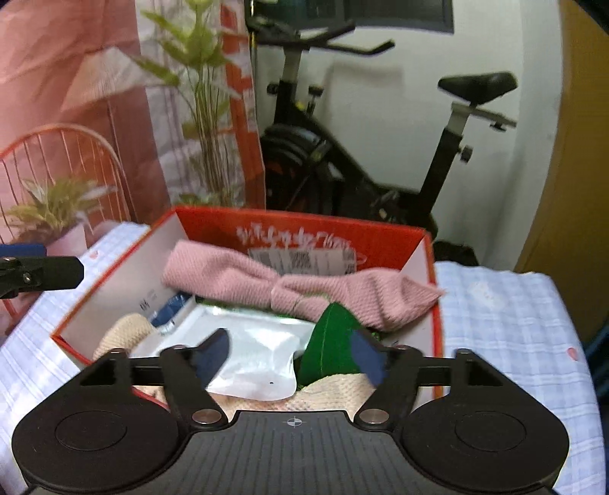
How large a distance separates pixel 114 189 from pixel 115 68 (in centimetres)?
30.1

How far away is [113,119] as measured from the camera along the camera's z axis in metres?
0.500

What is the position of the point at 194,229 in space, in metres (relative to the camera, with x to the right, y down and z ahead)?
(-0.125, -0.049, 0.350)

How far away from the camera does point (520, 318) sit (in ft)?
1.008

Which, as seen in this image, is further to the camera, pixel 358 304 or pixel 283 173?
pixel 283 173

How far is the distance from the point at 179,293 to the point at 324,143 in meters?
0.805

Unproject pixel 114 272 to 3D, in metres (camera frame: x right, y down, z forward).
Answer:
(-0.183, 0.006, 0.254)

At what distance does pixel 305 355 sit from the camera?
213 mm

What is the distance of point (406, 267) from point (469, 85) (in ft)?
2.058

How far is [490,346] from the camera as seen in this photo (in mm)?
282

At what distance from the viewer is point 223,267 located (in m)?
0.302

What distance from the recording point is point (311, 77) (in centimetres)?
104.7

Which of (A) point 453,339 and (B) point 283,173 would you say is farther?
(B) point 283,173

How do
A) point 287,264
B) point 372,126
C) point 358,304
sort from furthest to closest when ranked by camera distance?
1. point 372,126
2. point 287,264
3. point 358,304

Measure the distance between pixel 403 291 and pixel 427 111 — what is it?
3.253 ft

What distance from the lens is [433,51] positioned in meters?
0.720

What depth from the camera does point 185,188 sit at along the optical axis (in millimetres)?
764

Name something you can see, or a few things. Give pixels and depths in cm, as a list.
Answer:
- open red cardboard box (114, 267): 25.7 cm
- blue checked cloth (506, 324): 30.4 cm
- white plastic pouch (251, 358): 22.4 cm
- pink knitted towel (305, 289): 28.5 cm
